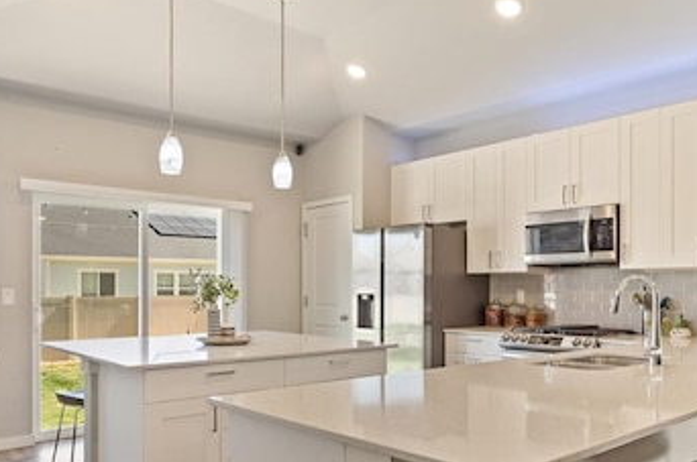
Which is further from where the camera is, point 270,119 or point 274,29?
point 270,119

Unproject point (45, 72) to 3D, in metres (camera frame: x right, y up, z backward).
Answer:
(-2.14, 1.11, -4.78)

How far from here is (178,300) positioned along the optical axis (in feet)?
19.2

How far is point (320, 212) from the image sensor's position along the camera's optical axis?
245 inches

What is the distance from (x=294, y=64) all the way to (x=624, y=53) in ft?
7.95

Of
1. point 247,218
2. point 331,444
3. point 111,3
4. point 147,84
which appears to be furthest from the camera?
point 247,218

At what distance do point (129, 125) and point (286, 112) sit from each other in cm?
132

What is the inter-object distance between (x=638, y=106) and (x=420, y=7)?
173cm

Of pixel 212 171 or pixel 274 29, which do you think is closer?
pixel 274 29

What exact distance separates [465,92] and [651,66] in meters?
1.39

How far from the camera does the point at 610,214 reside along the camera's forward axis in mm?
4253

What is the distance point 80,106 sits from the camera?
5.31 m

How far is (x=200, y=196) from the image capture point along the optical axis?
230 inches

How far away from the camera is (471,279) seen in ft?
17.7

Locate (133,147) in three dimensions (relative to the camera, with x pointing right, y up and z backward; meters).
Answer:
(-1.79, 0.68, -5.55)

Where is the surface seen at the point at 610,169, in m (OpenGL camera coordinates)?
(1.79, 0.41, -4.31)

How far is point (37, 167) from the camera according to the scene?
508cm

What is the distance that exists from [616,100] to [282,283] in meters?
3.39

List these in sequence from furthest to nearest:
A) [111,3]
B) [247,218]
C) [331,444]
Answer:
[247,218] > [111,3] > [331,444]

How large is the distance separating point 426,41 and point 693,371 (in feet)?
10.2

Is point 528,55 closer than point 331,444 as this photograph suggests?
No

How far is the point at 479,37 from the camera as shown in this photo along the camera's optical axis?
4506mm

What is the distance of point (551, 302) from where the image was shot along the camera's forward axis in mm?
5006
